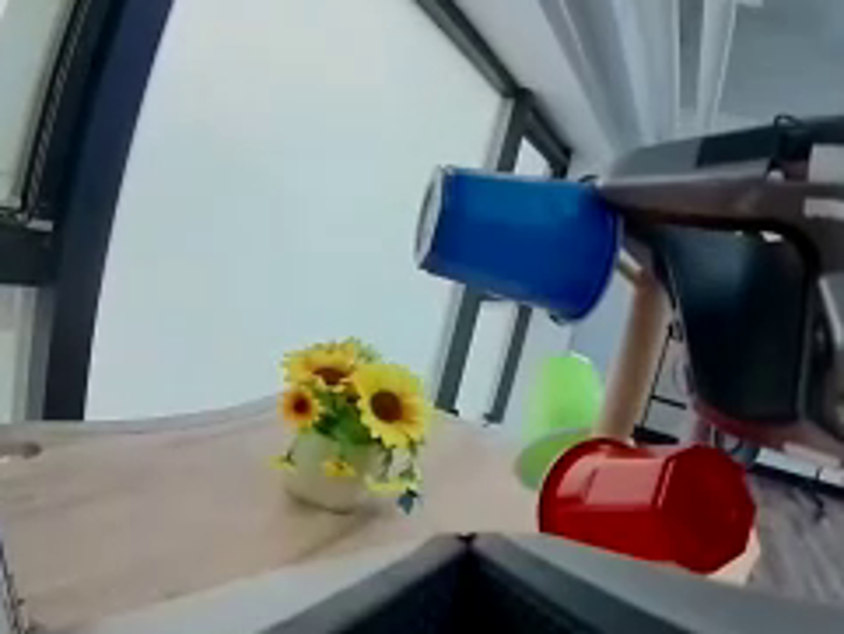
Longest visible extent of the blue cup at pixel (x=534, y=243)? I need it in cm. 8.4 cm.
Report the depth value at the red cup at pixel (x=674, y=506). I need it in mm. 181 mm.
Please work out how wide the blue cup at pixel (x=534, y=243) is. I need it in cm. 5.2 cm.
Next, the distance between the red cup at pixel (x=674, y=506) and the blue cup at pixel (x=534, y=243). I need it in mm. 119 mm.
